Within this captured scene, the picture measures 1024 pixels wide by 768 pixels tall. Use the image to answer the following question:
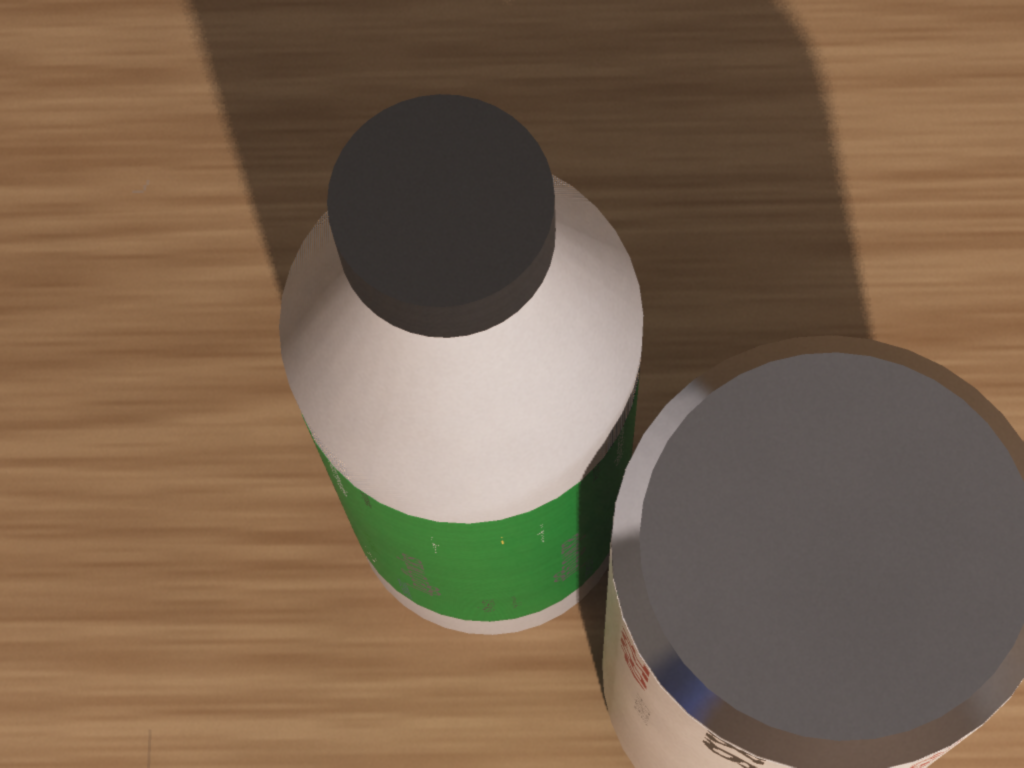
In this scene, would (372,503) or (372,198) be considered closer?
(372,198)

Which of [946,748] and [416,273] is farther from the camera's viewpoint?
[946,748]

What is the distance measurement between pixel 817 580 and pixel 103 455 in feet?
0.616

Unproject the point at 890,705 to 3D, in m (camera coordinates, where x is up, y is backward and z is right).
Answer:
(-0.046, -0.309, 0.054)

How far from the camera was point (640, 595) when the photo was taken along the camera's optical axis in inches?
12.41

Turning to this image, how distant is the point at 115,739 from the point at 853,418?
18.4 centimetres

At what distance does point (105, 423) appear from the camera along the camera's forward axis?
45.2cm

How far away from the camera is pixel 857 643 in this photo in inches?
12.26

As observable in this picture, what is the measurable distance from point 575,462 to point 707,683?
41mm

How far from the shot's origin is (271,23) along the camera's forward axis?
477 millimetres

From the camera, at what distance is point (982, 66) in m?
0.469

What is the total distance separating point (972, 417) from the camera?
0.320 m

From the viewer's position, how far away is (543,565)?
0.384 m

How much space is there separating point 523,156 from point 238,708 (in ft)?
0.607

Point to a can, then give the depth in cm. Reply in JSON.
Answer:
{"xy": [816, 564], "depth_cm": 31.5}

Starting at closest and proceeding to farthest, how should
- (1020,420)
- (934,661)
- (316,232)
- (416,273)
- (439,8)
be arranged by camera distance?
1. (416,273)
2. (934,661)
3. (316,232)
4. (1020,420)
5. (439,8)

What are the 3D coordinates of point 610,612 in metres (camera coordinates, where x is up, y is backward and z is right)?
(-0.037, -0.345, 0.016)

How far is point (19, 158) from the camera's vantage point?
46.9cm
